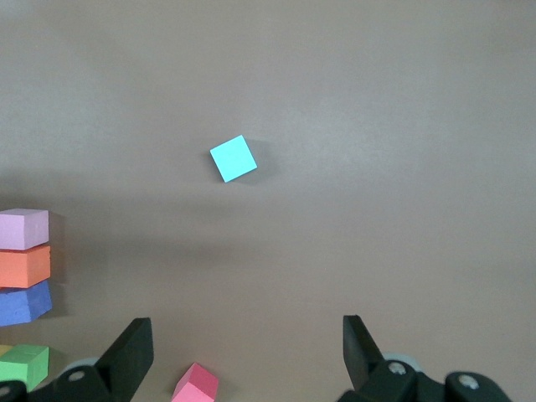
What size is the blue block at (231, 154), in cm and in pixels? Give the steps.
Actual span ≈ 6.0 cm
Edges: (225, 142), (242, 175)
Span in pixels = √((242 − 225)² + (175 − 142)²) = 37 px
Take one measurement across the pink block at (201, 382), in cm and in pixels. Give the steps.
Actual span ≈ 7.4 cm
Edges: (178, 382), (218, 382)
Span in pixels = 218 − 178 = 40 px
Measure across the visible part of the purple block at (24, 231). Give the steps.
Actual span ≈ 7.2 cm
Edges: (24, 209), (24, 249)
Span in pixels = 249 − 209 = 40 px
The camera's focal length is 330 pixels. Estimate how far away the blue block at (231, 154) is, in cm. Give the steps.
Depth = focal length × actual span ÷ span in pixels = 330 × 6.0 ÷ 37 = 53.5 cm
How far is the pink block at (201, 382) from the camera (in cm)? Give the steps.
Depth = focal length × actual span ÷ span in pixels = 330 × 7.4 ÷ 40 = 61.0 cm
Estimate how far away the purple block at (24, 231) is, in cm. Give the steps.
Depth = focal length × actual span ÷ span in pixels = 330 × 7.2 ÷ 40 = 59.4 cm
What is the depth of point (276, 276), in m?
0.615
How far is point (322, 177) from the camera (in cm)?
59.5
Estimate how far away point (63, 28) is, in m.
0.566
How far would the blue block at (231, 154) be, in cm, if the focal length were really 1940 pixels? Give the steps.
Depth = focal length × actual span ÷ span in pixels = 1940 × 6.0 ÷ 37 = 314.6 cm
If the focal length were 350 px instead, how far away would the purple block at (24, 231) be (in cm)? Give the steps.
Depth = focal length × actual span ÷ span in pixels = 350 × 7.2 ÷ 40 = 63.0 cm
